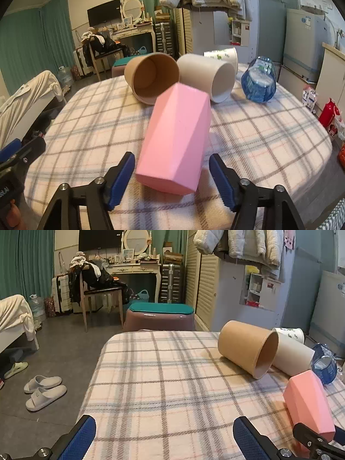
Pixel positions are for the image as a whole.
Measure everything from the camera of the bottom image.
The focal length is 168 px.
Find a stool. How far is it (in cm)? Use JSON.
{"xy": [160, 316], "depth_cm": 68.7}
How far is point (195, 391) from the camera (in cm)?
22.8
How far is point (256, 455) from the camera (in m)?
0.072
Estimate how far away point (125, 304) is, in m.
1.638
